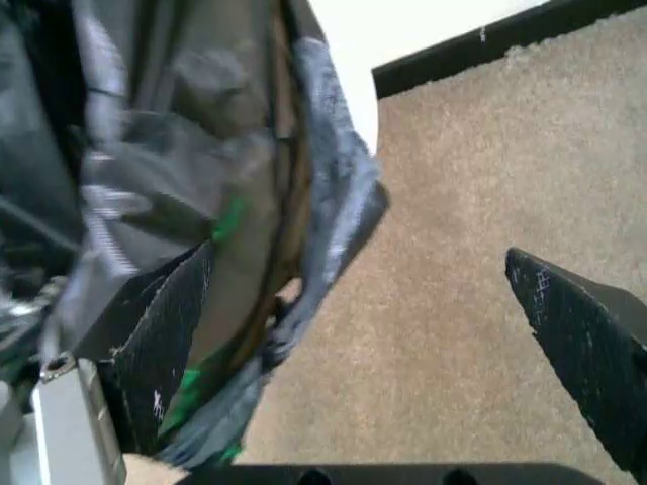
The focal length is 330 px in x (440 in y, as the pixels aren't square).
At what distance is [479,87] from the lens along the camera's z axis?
0.526 meters

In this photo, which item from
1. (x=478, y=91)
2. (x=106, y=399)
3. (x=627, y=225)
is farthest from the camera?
(x=478, y=91)

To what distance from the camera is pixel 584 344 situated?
0.083m

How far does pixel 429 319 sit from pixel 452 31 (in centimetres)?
32.9

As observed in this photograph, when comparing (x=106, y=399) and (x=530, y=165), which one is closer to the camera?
(x=106, y=399)

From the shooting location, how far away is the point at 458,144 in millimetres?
514

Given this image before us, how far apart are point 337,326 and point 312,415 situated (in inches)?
4.00

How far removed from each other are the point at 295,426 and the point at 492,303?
299 mm

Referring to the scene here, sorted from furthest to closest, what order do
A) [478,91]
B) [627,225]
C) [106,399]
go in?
1. [478,91]
2. [627,225]
3. [106,399]

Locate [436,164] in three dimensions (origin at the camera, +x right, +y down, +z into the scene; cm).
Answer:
(18.3, -9.5, 52.1)

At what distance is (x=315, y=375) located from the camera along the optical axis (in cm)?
48.6

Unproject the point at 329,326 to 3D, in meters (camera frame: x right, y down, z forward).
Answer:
(0.012, 0.095, 0.502)

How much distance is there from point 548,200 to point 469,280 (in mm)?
129

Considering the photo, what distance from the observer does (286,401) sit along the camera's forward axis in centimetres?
48.9

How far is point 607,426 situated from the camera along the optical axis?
0.078 metres

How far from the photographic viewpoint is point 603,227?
398 mm

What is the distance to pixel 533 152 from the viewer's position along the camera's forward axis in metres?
0.459

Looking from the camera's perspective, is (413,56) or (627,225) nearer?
(627,225)

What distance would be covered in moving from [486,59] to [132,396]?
23.76 inches

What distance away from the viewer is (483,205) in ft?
1.534

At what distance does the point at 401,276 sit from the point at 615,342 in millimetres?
413

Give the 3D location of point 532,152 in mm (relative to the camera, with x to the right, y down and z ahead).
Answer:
(298, -98, 460)
